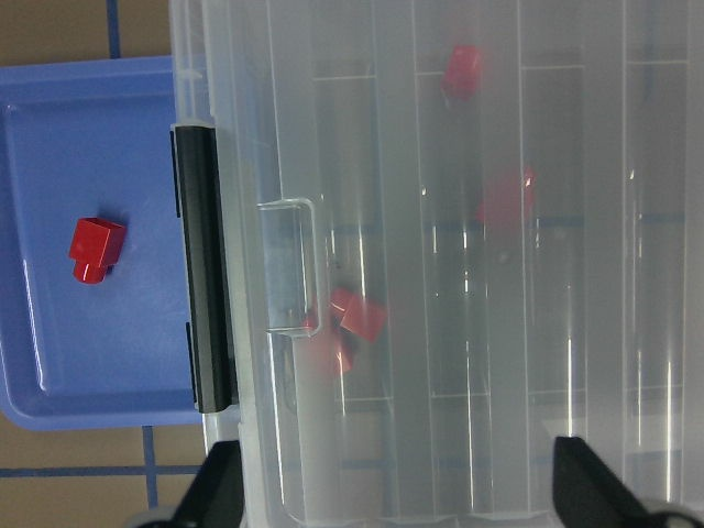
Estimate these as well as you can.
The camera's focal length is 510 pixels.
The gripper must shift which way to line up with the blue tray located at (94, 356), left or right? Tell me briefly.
Looks like left.
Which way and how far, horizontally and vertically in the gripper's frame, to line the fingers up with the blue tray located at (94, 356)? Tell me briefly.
Go 26.4 centimetres left and 6.6 centimetres down.
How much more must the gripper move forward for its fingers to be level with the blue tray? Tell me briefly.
Roughly 31.9 centimetres.
